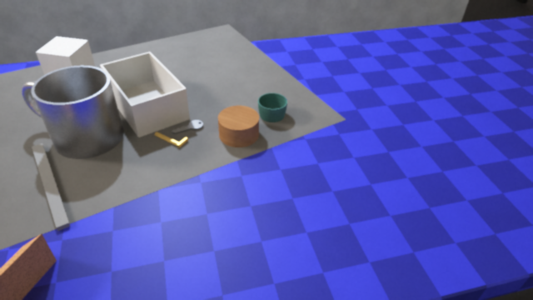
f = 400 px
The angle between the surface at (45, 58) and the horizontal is 90°.
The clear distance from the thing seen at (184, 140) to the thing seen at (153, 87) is 7 millimetres.
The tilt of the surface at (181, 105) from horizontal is 90°.
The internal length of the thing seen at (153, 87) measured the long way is 110 millimetres.
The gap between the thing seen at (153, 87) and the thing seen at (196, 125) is 9 millimetres.
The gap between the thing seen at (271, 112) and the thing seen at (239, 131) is 16 millimetres.
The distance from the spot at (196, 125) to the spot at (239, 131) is 72 millimetres.
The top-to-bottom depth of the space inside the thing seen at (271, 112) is 17 millimetres.
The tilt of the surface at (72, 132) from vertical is 0°.
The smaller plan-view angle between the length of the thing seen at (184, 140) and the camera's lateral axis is 32°.
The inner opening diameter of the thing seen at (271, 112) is 37 millimetres.
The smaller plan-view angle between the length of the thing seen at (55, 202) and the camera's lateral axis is 57°.
